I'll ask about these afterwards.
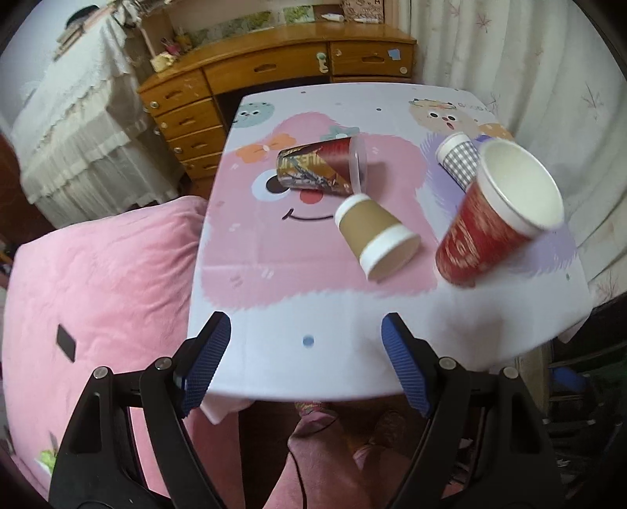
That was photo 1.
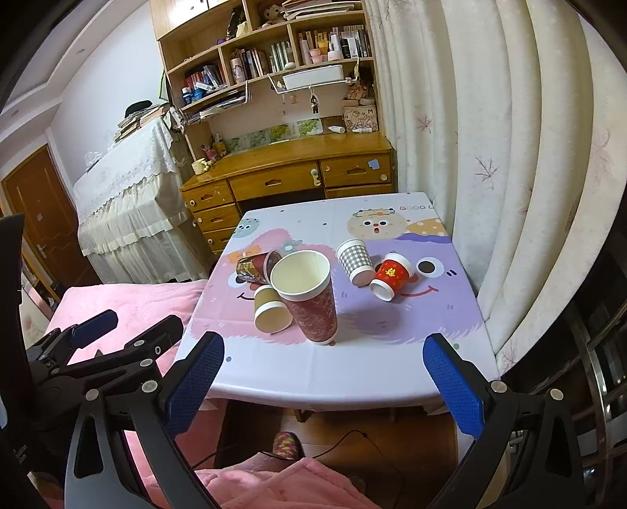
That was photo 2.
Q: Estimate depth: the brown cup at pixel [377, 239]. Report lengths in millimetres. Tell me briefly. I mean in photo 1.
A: Approximately 267 mm.
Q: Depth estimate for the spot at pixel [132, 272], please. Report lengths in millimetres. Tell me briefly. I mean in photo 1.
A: Approximately 545 mm.
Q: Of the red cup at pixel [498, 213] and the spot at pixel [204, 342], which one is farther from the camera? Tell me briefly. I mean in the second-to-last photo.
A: The red cup at pixel [498, 213] is further.
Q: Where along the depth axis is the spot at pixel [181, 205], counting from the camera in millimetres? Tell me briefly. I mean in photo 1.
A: 642 mm, roughly.
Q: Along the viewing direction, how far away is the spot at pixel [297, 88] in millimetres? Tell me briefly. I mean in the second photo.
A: It's 1173 mm away.
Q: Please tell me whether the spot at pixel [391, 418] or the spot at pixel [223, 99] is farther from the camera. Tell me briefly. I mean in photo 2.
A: I think the spot at pixel [223, 99].
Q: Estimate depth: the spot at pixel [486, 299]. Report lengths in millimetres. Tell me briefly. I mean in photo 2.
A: Roughly 465 mm.
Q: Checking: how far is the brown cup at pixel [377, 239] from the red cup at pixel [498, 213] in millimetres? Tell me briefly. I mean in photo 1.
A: 142 mm
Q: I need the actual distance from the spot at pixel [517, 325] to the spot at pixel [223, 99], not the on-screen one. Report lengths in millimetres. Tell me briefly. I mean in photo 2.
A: Looks like 1890 mm.
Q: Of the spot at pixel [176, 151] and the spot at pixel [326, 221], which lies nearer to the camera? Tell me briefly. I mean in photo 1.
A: It looks like the spot at pixel [326, 221] is nearer.
